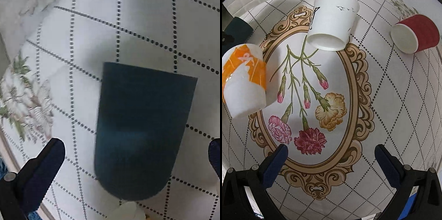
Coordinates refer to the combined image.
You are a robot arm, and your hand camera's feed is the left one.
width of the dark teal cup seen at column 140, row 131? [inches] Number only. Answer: 2.6
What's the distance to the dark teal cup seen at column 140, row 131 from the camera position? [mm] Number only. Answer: 115
